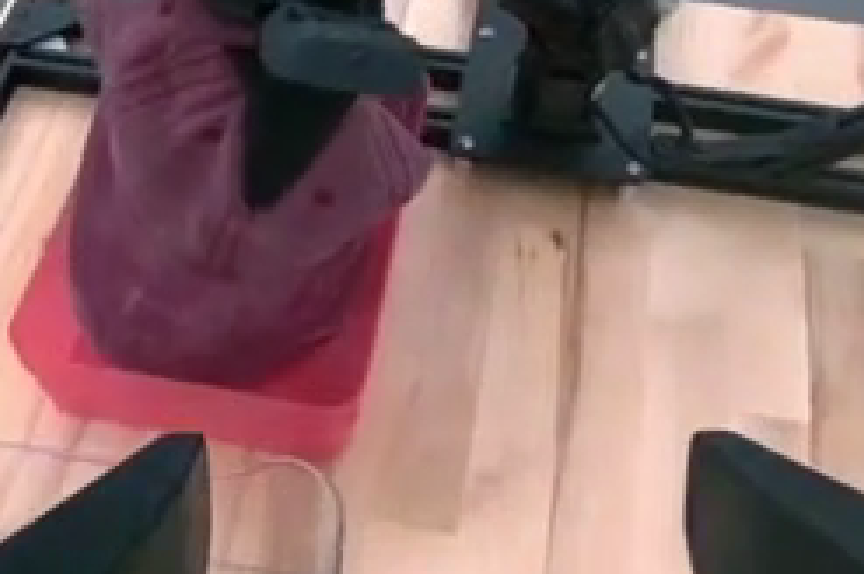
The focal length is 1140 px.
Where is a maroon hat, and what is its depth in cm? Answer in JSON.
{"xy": [215, 281], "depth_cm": 55.1}
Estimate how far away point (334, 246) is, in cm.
54.4
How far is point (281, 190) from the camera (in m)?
0.506
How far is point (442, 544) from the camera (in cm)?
59.3
